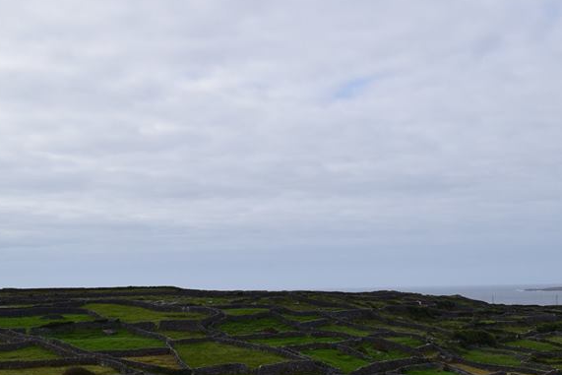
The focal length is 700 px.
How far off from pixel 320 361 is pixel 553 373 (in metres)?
23.0

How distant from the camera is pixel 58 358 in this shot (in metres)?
55.4

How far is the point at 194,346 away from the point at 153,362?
374 inches

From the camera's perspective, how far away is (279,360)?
2506 inches

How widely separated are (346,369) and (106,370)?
22.3 meters

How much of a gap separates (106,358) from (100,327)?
19319mm

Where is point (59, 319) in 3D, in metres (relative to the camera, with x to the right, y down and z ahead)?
(-24.97, 14.96, 78.40)

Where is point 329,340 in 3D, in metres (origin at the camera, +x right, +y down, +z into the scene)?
(5.48, 17.36, 77.84)

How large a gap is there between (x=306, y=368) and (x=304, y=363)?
502 mm

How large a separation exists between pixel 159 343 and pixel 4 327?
18.0 m

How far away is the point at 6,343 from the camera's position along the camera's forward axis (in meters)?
60.9

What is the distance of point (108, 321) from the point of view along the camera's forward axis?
3048 inches

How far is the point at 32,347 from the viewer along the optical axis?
197ft

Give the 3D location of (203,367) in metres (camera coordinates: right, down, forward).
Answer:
(-6.47, 15.05, 57.33)

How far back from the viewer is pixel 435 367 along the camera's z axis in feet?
229

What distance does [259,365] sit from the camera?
61002 millimetres

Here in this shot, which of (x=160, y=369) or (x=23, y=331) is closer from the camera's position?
(x=160, y=369)

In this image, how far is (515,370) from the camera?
70018mm

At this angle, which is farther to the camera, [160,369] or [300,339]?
[300,339]

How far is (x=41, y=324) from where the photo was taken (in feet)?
243

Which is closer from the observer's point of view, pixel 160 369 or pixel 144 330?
pixel 160 369
